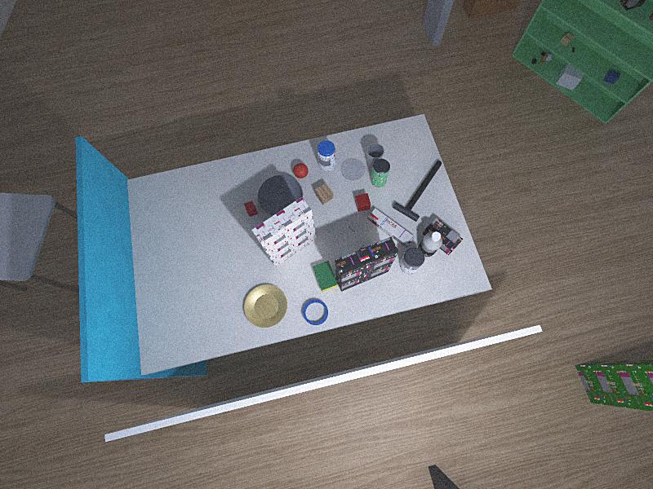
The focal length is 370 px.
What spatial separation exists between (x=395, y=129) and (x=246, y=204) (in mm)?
727

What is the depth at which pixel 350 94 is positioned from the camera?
100.51 inches

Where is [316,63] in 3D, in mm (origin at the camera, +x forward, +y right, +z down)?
(2647, -73, -1289)

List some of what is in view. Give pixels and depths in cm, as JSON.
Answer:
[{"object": "sponge", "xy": [325, 276], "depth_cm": 138.9}, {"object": "box", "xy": [365, 263], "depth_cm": 116.3}, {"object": "jar", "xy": [326, 156], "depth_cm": 145.9}, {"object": "block", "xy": [324, 193], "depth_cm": 148.0}]

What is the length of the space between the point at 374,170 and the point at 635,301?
5.745 ft

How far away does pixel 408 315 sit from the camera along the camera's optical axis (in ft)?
6.785

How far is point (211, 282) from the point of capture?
1.434 meters

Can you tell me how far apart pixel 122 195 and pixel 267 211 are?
59.8 cm

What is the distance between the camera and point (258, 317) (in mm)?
1379

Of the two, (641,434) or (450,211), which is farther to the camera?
(641,434)

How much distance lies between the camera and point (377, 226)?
4.834 ft

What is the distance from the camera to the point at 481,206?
2262 millimetres

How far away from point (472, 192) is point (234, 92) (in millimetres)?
1735

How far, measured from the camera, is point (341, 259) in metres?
1.169

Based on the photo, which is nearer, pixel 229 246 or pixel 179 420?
pixel 179 420

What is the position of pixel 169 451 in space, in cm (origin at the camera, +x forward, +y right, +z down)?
(189.0, -80.0, 105.3)

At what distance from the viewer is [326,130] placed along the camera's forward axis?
8.095ft

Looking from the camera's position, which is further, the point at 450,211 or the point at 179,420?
the point at 450,211
